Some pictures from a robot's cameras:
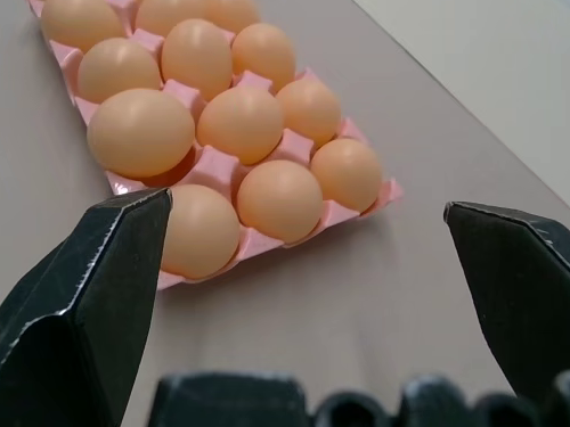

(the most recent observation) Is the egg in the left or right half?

Left.

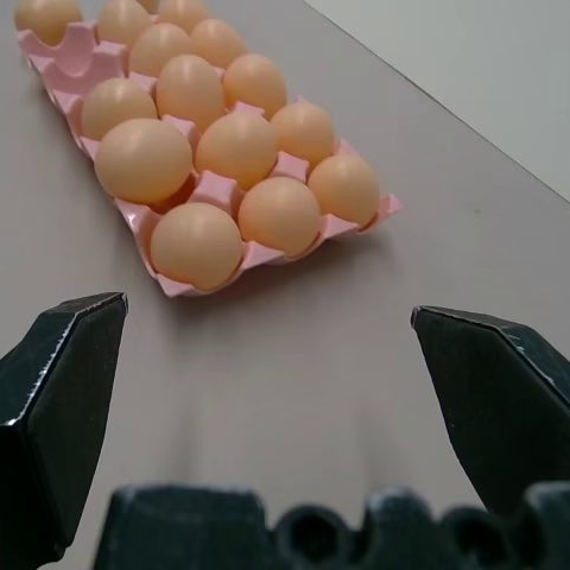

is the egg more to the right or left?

Left.

